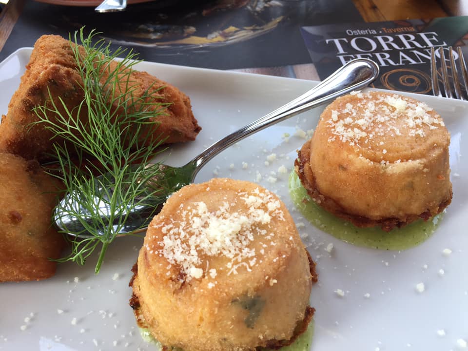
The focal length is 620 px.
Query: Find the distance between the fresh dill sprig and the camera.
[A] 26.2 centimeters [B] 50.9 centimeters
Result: [A] 26.2 centimeters
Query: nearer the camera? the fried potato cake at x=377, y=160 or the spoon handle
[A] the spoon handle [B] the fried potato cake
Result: [B] the fried potato cake
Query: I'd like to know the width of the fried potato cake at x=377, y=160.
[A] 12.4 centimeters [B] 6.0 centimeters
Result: [B] 6.0 centimeters
